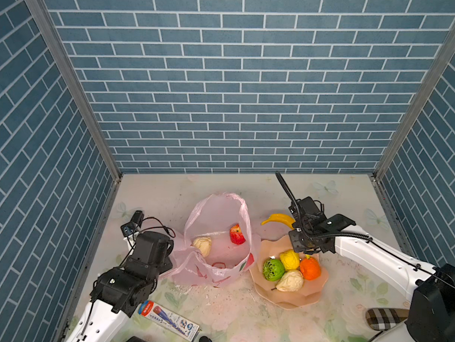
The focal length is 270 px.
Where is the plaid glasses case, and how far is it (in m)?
(377, 318), 0.811 m
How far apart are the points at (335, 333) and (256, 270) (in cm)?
29.6
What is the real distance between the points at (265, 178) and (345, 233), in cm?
66.7
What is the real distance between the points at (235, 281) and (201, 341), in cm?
21.6
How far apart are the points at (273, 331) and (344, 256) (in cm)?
37.6
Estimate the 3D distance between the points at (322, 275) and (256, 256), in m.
0.235
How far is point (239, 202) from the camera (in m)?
0.680
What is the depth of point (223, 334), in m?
0.814
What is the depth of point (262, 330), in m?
0.824
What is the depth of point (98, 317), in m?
0.461
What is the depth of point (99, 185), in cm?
113.4
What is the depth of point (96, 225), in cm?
111.5
